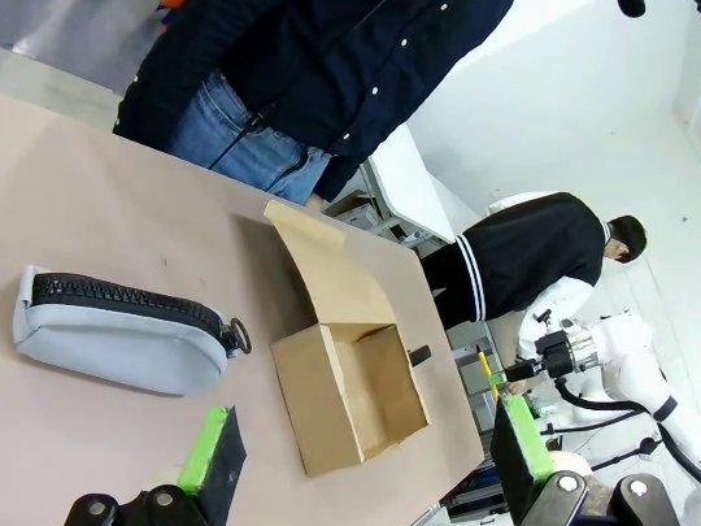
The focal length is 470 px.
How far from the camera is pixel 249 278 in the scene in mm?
640

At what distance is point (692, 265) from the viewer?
108.63 inches

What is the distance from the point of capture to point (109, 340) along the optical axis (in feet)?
1.162

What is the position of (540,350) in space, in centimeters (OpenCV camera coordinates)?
(38.9, 17.6, 89.7)

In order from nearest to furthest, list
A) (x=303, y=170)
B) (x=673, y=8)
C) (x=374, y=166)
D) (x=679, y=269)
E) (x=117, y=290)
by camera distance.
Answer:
(x=117, y=290)
(x=303, y=170)
(x=374, y=166)
(x=673, y=8)
(x=679, y=269)

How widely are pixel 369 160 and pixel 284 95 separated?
0.682m

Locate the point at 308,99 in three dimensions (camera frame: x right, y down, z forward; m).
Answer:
(-0.063, -0.248, 0.684)

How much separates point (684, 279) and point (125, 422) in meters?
3.538

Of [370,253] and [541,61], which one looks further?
[541,61]

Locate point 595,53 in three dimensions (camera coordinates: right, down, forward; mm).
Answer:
(1368, -1159, 2194)

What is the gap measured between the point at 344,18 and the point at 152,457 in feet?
1.916

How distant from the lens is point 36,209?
39.1cm

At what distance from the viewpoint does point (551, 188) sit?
3.427 m

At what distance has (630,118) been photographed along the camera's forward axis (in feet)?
9.534

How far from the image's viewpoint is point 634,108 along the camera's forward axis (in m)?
2.774

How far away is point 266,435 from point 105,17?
2.179m

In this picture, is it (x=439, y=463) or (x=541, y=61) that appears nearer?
(x=439, y=463)

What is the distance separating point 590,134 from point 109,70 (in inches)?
118.82

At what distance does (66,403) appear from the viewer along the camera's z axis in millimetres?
345

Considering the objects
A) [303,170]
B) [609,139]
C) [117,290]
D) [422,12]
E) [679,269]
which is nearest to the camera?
[117,290]

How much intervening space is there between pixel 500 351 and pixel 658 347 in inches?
64.38

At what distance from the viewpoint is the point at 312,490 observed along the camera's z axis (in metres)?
0.558

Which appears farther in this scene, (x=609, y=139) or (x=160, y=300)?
(x=609, y=139)
